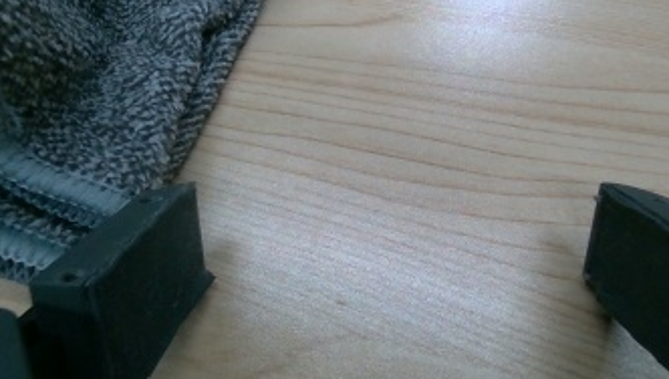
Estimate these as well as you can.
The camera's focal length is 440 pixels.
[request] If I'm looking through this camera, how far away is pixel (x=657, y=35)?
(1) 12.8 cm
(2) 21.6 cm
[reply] (1) 12.8 cm
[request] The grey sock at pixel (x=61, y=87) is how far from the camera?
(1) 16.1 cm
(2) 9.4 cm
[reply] (2) 9.4 cm
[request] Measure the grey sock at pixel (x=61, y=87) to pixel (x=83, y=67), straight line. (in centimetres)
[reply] 1.0 cm
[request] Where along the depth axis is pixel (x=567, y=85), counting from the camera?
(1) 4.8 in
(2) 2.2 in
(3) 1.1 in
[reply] (1) 4.8 in
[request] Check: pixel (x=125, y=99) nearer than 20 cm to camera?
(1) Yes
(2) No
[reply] (1) Yes
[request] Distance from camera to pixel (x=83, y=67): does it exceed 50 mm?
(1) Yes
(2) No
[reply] (1) Yes
